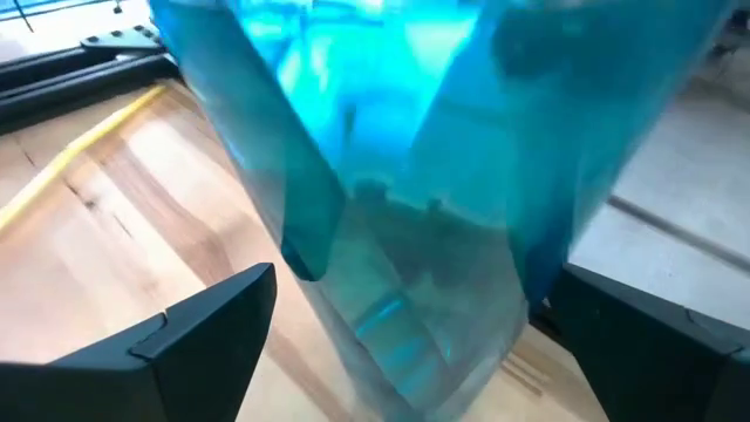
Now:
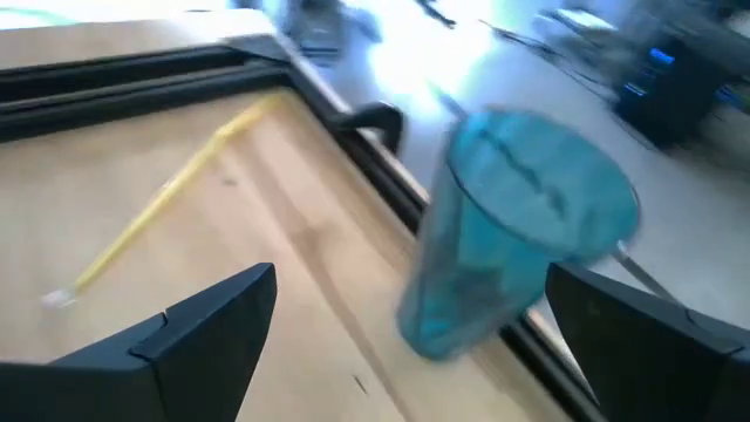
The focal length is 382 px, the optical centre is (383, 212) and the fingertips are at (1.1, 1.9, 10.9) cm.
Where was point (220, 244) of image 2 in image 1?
[73, 282]
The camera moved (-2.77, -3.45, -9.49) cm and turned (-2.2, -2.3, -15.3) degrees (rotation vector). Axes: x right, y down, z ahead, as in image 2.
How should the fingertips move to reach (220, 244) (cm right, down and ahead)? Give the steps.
Same point in image 1: (73, 282)
Lens distortion: small
Without the rotation = (73, 282) rotated by (2.2, 2.3, 15.3) degrees = (93, 186)
Parallax in x = 93 - 220 = -127 px
Pixels from centre = 93 - 383 = -290 px
Depth = (focal length * move right - pixels from centre * move ahead) / parallax = (382 * (-2.77) - (-290) * (-9.49)) / (-127) = (-1058.14 - 2752.1) / (-127) = -3810.24 / (-127) = 30.0 cm
Right of the camera = (x - centre x) * depth / focal length = (220 - 383) * 30.0 / 382 = -12.8 cm
Down from the camera = (y - centre y) * depth / focal length = (244 - 212) * 30.0 / 382 = 2.5 cm
Offset = (right, down, depth) - fingertips = (-12.8, 2.5, 30.0) - (1.1, 1.9, 10.9) = (-13.9, 0.6, 19.1) cm
Is that point where the fingertips would close? no
